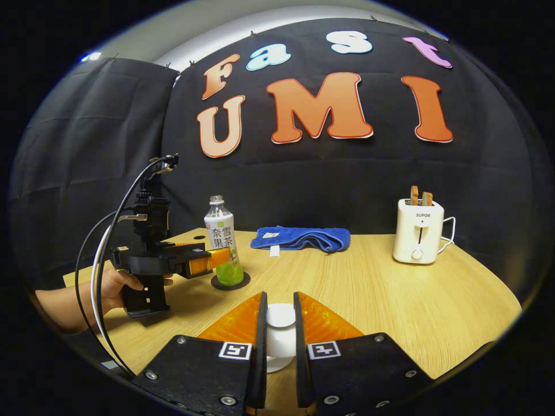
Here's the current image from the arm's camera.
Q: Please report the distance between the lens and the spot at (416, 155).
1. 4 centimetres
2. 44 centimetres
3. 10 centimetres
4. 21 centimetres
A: 2. 44 centimetres
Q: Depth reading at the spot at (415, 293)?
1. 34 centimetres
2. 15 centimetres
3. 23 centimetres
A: 3. 23 centimetres
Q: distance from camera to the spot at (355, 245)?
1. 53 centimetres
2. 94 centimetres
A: 1. 53 centimetres
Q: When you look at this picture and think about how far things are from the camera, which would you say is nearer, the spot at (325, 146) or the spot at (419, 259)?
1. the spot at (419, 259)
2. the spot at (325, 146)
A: 1. the spot at (419, 259)
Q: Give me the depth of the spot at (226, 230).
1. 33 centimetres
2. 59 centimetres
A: 1. 33 centimetres
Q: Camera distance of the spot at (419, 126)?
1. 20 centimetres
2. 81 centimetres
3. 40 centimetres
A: 3. 40 centimetres
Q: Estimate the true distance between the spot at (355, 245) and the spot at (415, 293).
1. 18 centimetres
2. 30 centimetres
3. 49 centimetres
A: 2. 30 centimetres
